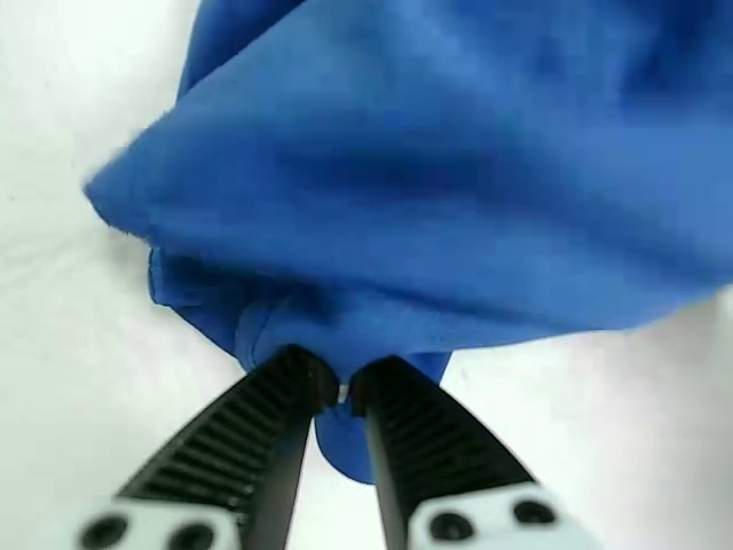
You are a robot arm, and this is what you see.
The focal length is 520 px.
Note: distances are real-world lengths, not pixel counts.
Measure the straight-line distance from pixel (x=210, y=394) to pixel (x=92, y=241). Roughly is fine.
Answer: roughly 6 centimetres
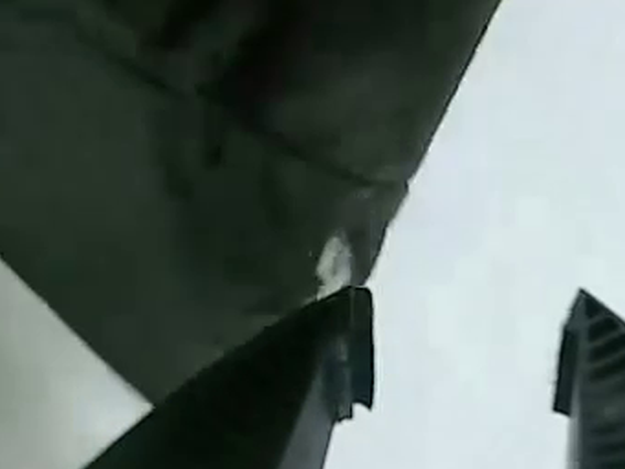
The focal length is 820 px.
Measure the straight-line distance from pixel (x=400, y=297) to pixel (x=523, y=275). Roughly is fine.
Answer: roughly 3 centimetres
